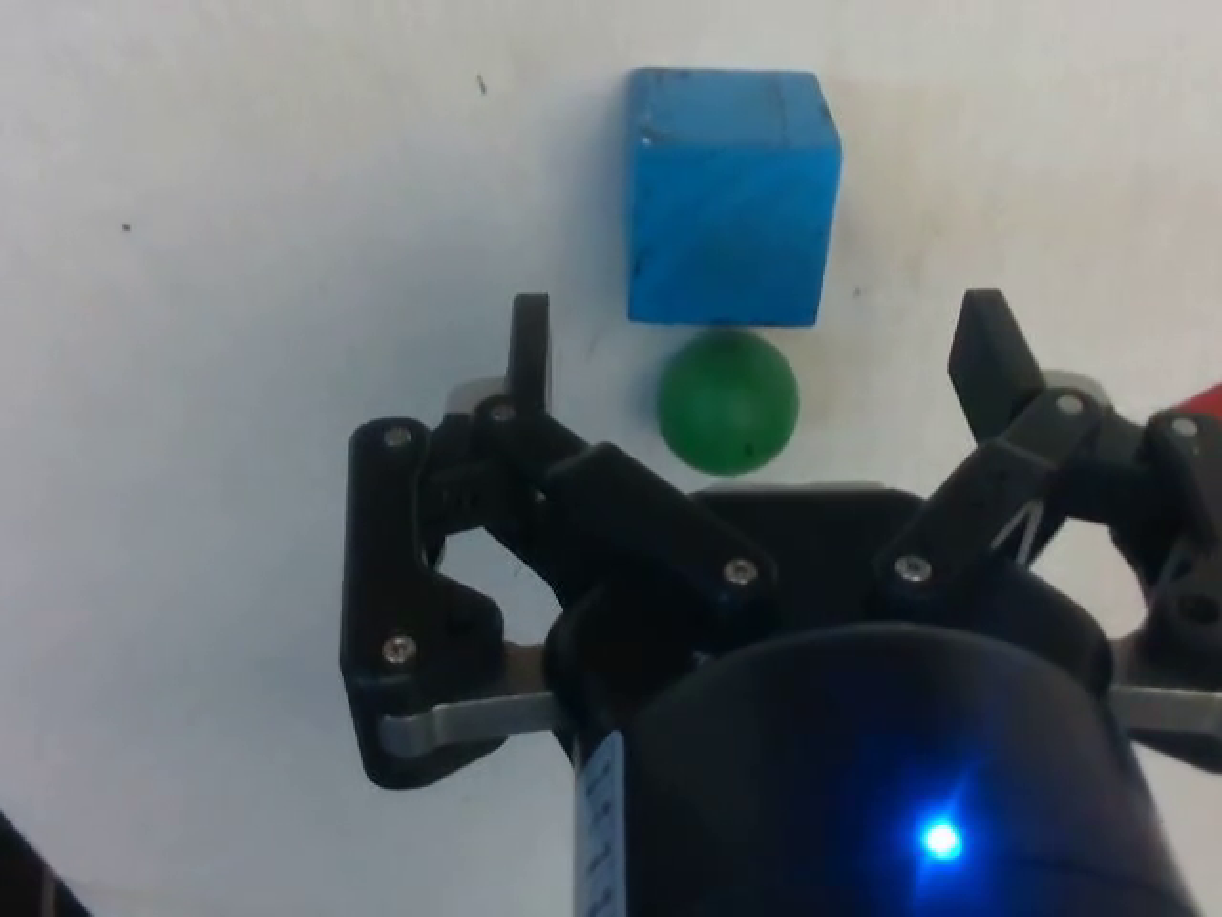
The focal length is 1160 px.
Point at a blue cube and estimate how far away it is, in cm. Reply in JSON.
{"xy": [732, 197], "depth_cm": 27.3}
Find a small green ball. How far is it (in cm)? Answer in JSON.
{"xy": [728, 400], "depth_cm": 33.2}
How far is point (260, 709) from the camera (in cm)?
47.2
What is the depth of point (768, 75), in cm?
30.5
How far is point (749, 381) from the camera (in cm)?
33.2
